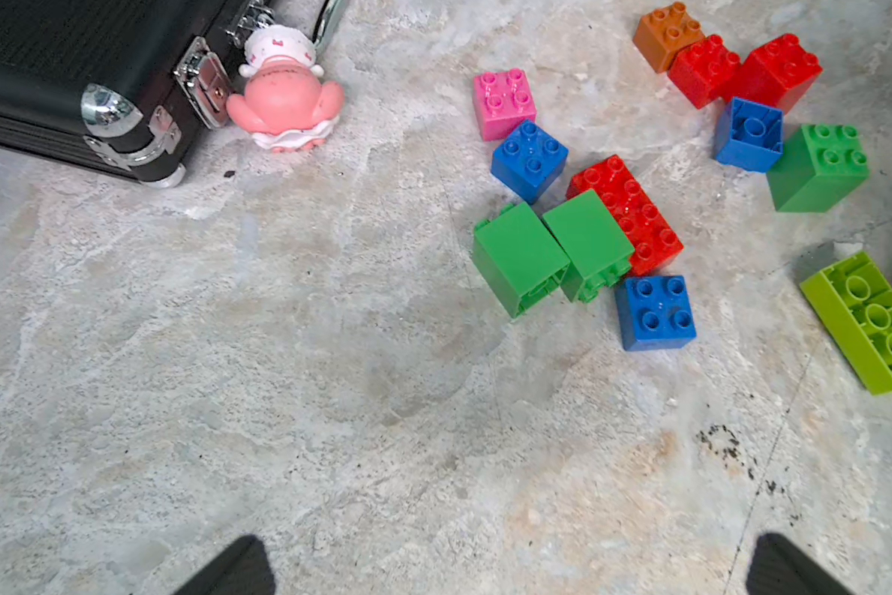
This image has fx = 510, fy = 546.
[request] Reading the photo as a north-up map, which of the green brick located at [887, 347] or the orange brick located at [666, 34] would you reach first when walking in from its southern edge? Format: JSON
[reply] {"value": "the green brick"}
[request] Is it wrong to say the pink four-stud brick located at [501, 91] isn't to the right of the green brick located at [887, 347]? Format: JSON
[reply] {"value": "no"}
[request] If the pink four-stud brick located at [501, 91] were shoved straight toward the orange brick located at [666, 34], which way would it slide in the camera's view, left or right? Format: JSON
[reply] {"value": "right"}
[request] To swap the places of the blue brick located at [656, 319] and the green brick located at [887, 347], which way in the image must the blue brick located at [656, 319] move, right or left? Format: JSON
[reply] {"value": "right"}
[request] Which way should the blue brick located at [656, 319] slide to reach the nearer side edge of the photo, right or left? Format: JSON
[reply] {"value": "right"}
